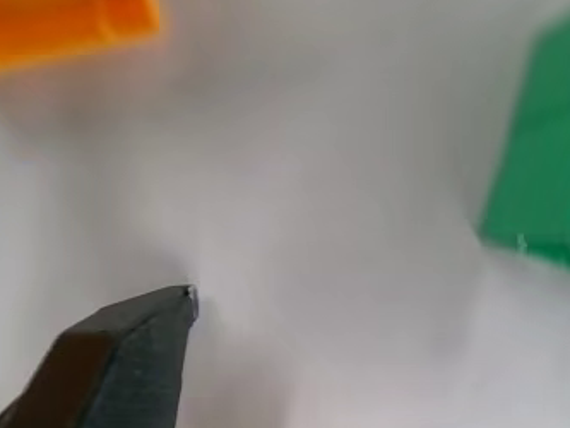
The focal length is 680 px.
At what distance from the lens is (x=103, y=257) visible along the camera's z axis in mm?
111

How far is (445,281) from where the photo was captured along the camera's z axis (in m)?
0.117

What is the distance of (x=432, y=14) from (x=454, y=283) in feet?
0.155

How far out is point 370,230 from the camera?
116 millimetres

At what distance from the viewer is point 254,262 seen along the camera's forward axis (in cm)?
11.4

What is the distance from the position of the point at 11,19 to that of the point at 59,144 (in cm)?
2.1

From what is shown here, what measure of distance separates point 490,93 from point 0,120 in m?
0.080

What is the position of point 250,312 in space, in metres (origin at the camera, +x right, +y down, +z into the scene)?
(-0.005, 0.017, 0.114)

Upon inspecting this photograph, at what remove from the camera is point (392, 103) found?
116 mm

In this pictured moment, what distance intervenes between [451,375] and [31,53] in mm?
83

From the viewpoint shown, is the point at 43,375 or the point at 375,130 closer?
the point at 43,375

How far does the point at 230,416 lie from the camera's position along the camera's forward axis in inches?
4.49

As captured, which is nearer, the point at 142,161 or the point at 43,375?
the point at 43,375

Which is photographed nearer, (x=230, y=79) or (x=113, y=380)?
(x=113, y=380)

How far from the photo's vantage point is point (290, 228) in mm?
115

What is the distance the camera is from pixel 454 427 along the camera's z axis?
11.7cm

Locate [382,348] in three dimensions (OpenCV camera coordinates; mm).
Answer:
(17, 23, 116)

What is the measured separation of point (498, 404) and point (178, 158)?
0.070 meters

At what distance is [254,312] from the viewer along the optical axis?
0.375 feet

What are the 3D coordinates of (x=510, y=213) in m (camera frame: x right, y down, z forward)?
(0.036, 0.000, 0.105)
